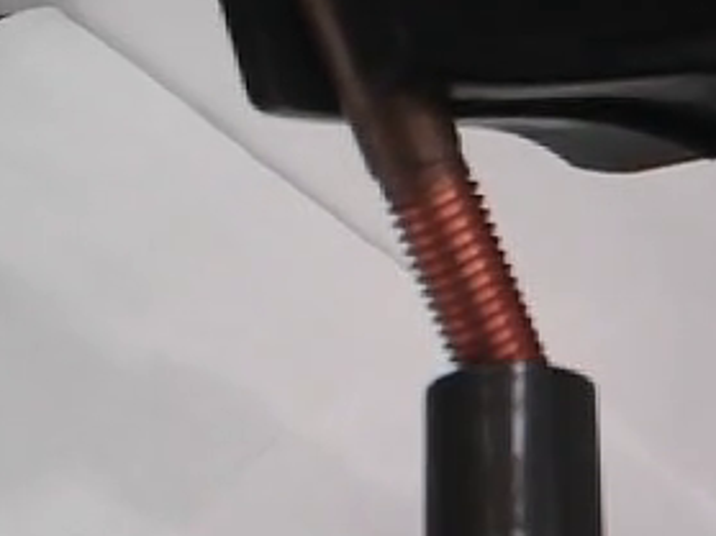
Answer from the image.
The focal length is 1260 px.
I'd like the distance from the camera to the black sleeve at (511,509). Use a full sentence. The black sleeve at (511,509) is at a depth of 0.113 m.
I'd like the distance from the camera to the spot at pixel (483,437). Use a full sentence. The spot at pixel (483,437) is at a depth of 0.117 m.
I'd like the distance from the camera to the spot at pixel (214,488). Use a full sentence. The spot at pixel (214,488) is at a depth of 0.536 m.
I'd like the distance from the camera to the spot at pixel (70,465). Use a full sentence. The spot at pixel (70,465) is at a depth of 0.508 m.
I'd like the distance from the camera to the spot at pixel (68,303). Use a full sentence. The spot at pixel (68,303) is at a depth of 0.587 m.
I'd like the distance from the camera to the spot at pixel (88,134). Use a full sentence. The spot at pixel (88,134) is at a depth of 0.711 m.
